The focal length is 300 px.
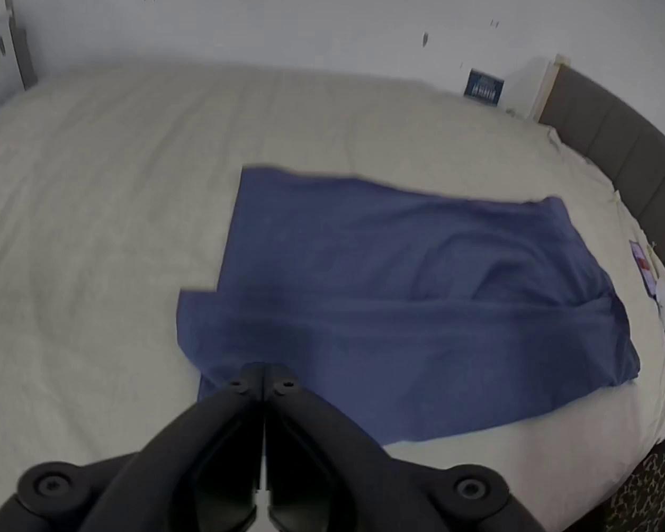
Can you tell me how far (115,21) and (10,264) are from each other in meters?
1.037

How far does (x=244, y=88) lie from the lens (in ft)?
2.034

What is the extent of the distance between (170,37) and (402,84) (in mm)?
830

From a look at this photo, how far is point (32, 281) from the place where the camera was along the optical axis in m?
0.210

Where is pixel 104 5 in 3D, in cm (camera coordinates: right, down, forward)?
(-75.2, -92.4, 55.0)

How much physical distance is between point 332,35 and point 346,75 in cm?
17.0

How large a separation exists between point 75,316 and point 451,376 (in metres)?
0.368

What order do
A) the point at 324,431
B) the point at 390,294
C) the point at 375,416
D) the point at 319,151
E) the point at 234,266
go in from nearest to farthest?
the point at 324,431, the point at 375,416, the point at 234,266, the point at 390,294, the point at 319,151

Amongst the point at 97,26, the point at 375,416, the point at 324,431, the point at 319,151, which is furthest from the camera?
the point at 97,26

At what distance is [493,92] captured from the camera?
3.310 ft

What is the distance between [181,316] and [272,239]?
13.0 cm

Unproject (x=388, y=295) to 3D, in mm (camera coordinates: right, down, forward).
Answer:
(59, 31, 316)

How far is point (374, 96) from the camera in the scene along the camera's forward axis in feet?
2.376

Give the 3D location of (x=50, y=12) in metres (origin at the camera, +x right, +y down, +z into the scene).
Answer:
(-1.012, -0.965, 0.469)

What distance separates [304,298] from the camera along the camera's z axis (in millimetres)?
290

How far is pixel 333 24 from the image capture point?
0.788 meters

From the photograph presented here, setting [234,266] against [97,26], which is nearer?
[234,266]

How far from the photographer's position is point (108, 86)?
0.551 meters

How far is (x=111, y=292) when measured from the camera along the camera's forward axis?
0.237 meters

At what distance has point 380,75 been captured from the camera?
0.946m

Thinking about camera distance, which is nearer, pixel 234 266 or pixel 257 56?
pixel 234 266

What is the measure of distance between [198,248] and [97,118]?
45.0 centimetres

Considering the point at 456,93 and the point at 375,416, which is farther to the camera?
the point at 456,93
